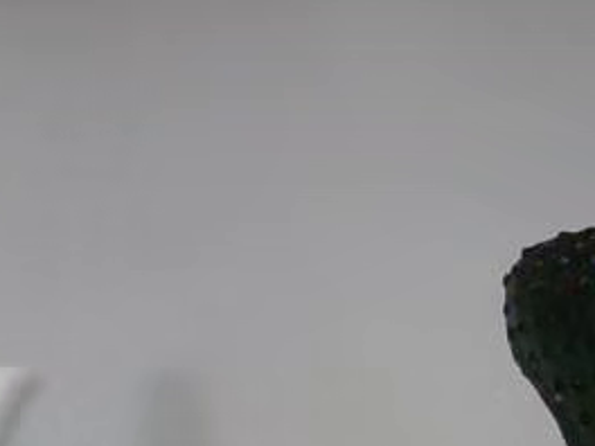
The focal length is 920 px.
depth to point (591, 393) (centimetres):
9.5
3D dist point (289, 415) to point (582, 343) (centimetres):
14.5
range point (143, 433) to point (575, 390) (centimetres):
15.1
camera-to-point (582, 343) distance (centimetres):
9.7
